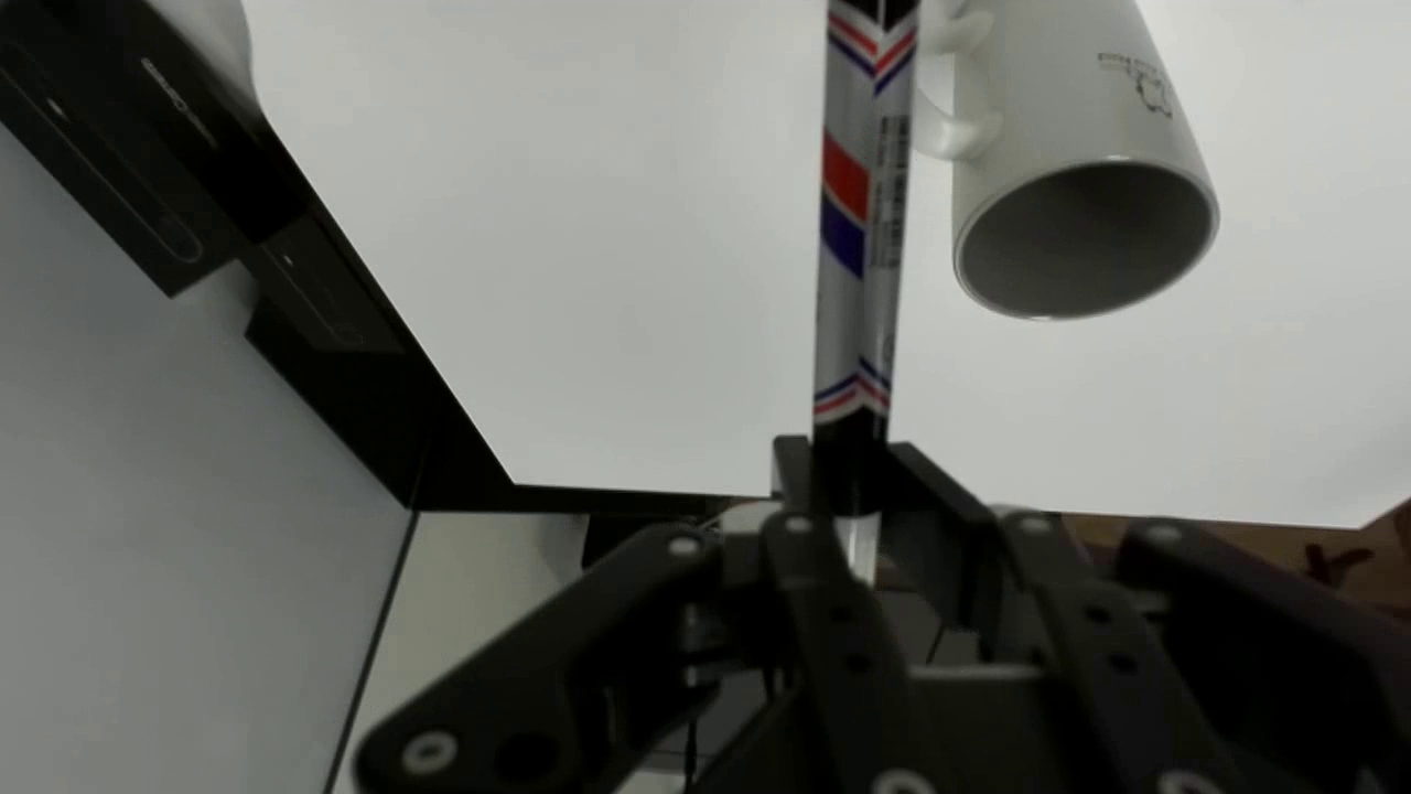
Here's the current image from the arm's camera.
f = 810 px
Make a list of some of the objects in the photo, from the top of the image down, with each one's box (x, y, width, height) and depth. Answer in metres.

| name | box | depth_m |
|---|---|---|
| white mug | [913, 0, 305, 319] | 0.305 |
| black electronic device | [0, 0, 403, 353] | 0.579 |

